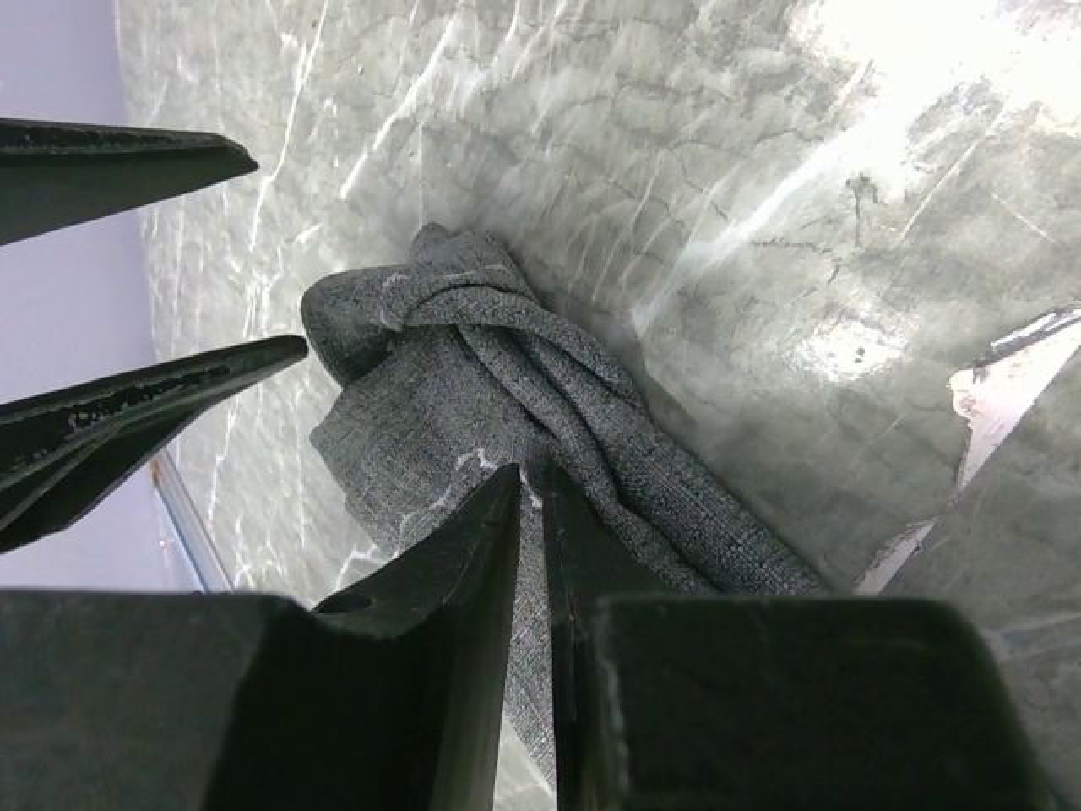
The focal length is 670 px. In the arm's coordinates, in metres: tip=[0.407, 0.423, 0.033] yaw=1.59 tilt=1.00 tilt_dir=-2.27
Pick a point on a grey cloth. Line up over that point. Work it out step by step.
Grey cloth: at (463, 379)
Spot straight below the gripper: (529, 483)
Gap right in the image: about -0.018 m
Gap up in the image: about 0.021 m
Image right, in the arm's axes = (cos(yaw), sin(yaw)) = (cos(1.59), sin(1.59)) = (-0.019, 1.000)
Image up, in the arm's axes = (-sin(yaw), cos(yaw)) = (-1.000, -0.019)
Move = gap right * image right + gap up * image up = -0.018 * (-0.019, 1.000) + 0.021 * (-1.000, -0.019) = (-0.021, -0.018) m
Target = tip + move = (0.407, 0.423) + (-0.021, -0.018) = (0.386, 0.405) m
Length of the move = sqrt((-0.021)^2 + (-0.018)^2) = 0.028 m
Lined up before moving (within 0.02 m)? 0.028 >= 0.02, so no
